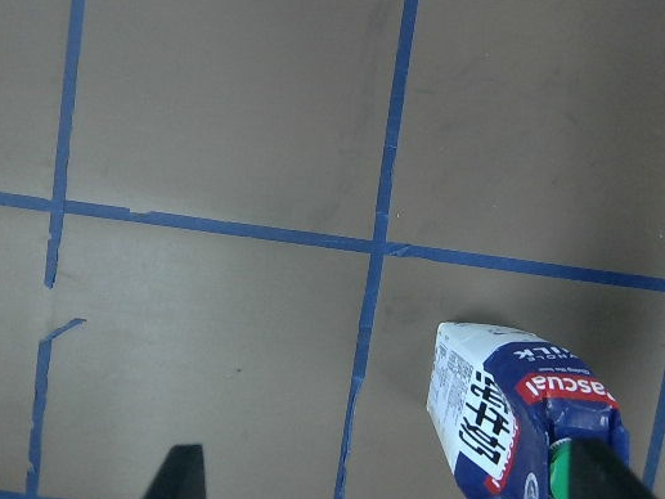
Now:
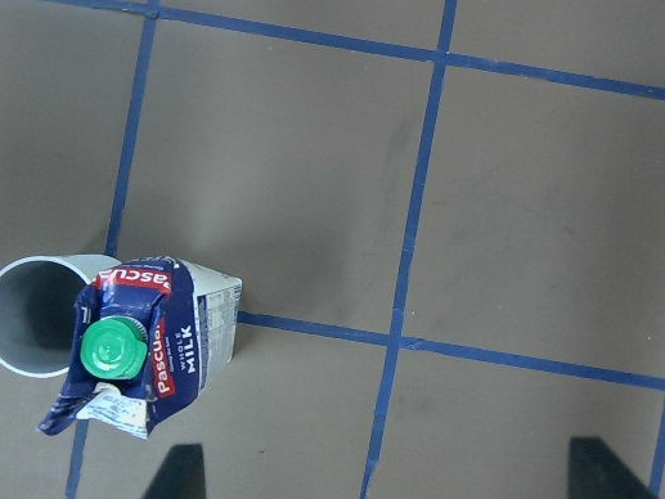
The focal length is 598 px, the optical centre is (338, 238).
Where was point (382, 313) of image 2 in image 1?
[364, 217]
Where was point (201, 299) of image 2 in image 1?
moved
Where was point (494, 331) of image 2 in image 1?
[488, 233]
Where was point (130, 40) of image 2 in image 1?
out of view
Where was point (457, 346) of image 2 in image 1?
[447, 251]
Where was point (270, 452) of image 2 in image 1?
[248, 370]
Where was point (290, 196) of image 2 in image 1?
[257, 89]
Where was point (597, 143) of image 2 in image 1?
[603, 16]
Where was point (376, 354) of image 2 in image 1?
[358, 262]
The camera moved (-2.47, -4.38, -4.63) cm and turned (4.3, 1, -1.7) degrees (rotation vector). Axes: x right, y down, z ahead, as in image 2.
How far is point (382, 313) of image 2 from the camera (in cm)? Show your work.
Match in image 1: (364, 217)
Lens distortion: small
With the camera's turn undone = (364, 217) rotated by (-4.3, -1, 1.7) degrees = (353, 263)
Disparity in y = 263 - 313 = -50 px
Pixels from centre = 263 - 238 = 25 px
Depth = (focal length * move down - pixels from centre * move ahead) / disparity = (598 * (-4.38) - 25 * (-4.63)) / (-50) = (-2619.24 - (-115.75)) / (-50) = -2503.49 / (-50) = 50.1 cm
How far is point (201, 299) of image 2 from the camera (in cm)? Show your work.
Match in image 1: it moved, so can't triangulate
Estimated depth ~ 34.8 cm
